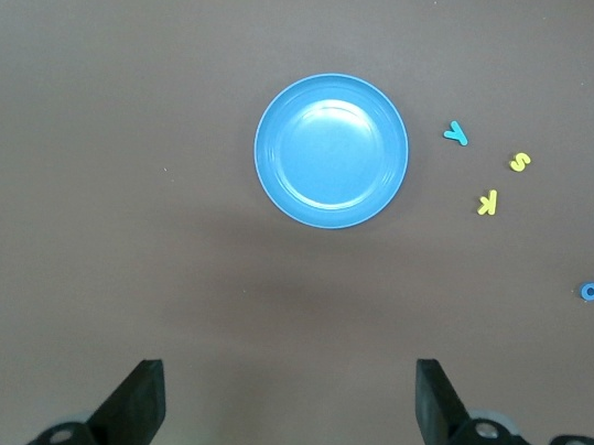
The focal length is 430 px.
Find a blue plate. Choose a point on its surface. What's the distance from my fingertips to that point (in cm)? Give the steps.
Where the fingertips would meet: pixel (291, 368), depth ≈ 16.4 cm
Blue plate: pixel (331, 144), depth ≈ 56.3 cm
Ahead = object depth - fingertip depth = 56.3 - 16.4 = 39.9 cm
Right of the fingertips ≈ 2.7 cm
Down from the fingertips ≈ -14.5 cm
Distance = √(ahead² + right² + down²) = √(39.9² + 2.7² + (-14.5)²) = 42.5 cm
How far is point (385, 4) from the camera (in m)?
0.54
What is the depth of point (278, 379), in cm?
63.5
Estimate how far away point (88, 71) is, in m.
0.57
